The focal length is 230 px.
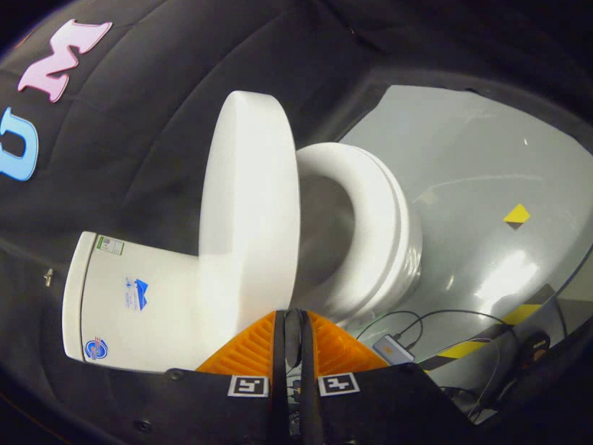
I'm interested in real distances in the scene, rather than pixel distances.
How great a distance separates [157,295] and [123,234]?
66.3 centimetres

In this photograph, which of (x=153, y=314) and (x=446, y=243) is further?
(x=446, y=243)

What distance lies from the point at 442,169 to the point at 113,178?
1.185m

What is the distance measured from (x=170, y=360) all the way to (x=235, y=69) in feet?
3.140

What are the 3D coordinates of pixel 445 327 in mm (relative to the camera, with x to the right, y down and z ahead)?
(372, 304, 429)

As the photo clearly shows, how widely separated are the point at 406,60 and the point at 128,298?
157.9 centimetres

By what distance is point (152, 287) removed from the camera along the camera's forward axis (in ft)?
1.353

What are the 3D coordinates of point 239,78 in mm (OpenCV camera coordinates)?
(-198, -580, 643)

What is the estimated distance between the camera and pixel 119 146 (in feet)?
1.952

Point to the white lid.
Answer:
[246,202]

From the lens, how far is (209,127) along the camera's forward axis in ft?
2.419

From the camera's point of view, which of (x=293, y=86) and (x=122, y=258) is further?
(x=293, y=86)

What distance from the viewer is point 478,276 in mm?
433

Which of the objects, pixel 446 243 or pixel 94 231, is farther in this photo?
pixel 94 231

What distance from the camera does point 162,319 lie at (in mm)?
370

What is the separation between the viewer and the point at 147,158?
0.692m

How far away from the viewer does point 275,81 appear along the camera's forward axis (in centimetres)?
71.3

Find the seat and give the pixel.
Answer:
(376,224)

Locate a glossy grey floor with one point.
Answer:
[507, 189]

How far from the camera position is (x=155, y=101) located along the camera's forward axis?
1.821 feet
